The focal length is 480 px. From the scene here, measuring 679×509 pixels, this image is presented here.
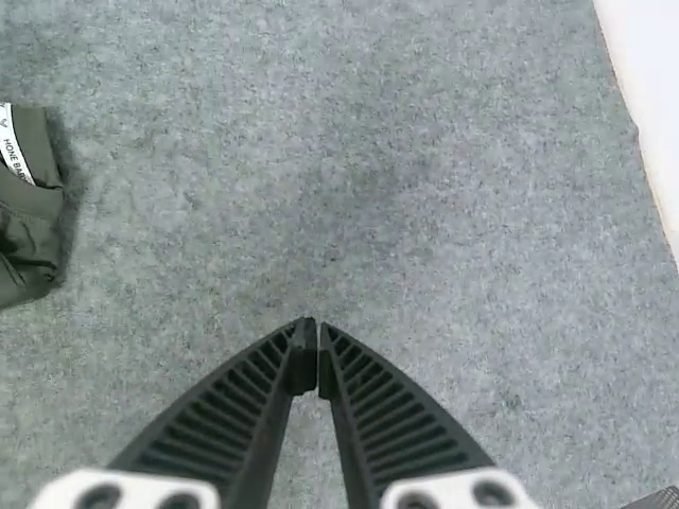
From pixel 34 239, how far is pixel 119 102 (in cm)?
10.6

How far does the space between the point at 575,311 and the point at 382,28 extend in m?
0.277

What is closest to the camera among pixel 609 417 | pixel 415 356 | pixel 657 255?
pixel 415 356

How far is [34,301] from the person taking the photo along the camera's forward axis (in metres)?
0.283

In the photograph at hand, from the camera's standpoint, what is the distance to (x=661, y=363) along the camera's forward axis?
40.6 centimetres

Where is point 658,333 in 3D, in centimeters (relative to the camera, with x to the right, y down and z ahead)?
(26.3, 6.7, 41.0)

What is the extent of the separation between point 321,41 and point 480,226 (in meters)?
0.188

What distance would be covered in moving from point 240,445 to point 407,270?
275 millimetres

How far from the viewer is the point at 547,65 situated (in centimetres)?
42.4

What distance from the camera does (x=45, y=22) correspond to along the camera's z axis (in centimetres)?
31.0

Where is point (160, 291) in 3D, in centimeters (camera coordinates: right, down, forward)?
(-12.0, 2.3, 30.4)

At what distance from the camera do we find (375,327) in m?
0.342

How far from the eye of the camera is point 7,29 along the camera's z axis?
0.303m

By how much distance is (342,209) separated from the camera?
348 mm

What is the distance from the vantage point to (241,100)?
0.340 metres

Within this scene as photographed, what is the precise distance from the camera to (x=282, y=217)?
1.097 feet

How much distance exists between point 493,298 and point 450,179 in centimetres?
9.9

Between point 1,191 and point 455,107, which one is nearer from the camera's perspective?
point 1,191

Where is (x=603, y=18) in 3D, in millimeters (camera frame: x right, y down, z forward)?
(238, -223, 451)

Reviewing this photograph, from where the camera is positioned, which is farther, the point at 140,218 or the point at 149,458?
the point at 140,218

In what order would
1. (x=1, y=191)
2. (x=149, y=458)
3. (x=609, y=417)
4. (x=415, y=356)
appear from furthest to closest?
1. (x=609, y=417)
2. (x=415, y=356)
3. (x=1, y=191)
4. (x=149, y=458)

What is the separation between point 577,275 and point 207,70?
12.98 inches

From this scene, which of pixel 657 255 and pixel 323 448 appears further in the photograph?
pixel 657 255
